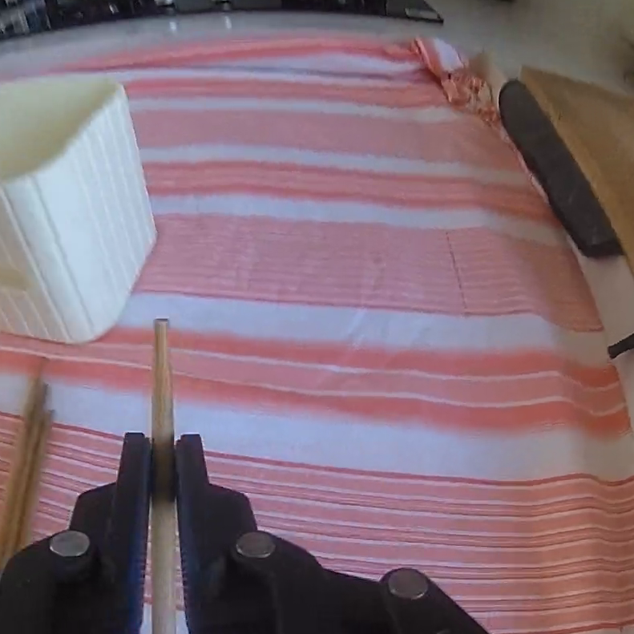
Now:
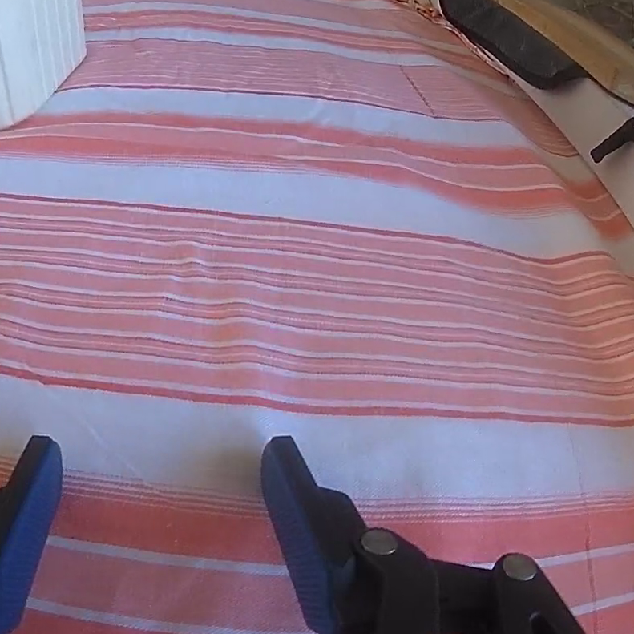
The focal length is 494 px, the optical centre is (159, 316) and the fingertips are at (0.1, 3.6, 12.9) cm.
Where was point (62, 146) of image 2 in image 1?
[135, 379]
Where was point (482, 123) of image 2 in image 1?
[510, 317]
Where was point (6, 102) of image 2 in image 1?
[85, 319]
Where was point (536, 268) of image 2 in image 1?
[513, 495]
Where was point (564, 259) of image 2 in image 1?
[544, 480]
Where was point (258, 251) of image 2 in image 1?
[278, 498]
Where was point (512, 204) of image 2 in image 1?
[512, 424]
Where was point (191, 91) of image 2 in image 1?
[247, 303]
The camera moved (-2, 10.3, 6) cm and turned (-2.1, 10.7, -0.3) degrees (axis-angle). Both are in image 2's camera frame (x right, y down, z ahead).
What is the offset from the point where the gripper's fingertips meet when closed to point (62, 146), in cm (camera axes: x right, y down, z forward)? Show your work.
Same point in image 1: (135, 379)
Lens distortion: small
Corrected for the turn = (135, 379) rotated by (2.1, -10.7, 0.3) degrees = (41, 362)
Disparity in y = 362 - 146 = 216 px
Pixels from centre = 362 - 316 = 46 px
Depth = (focal length × move down - pixels from centre × move ahead) / disparity = (494 × 10.3 - 46 × 6) / 216 = (5088.2 - 276) / 216 = 4812.2 / 216 = 22.3 cm
Right of the camera ≈ -4.6 cm
Down from the camera ≈ -8.1 cm
From the fingertips = (right, down, depth) - fingertips = (-4.6, -8.1, 22.3) - (0.1, 3.6, 12.9) = (-4.7, -11.7, 9.4) cm
Is that point where the fingertips would close? no
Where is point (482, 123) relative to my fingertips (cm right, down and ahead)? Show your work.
Same point in image 1: (510, 317)
Lens distortion: too large to triangulate
Depth ≈ 22.7 cm
Right of the camera ≈ 19.0 cm
Down from the camera ≈ -11.3 cm
From the fingertips = (right, down, depth) - fingertips = (19.0, -11.3, 22.7) - (0.1, 3.6, 12.9) = (18.9, -14.9, 9.8) cm
Is that point where the fingertips would close? no
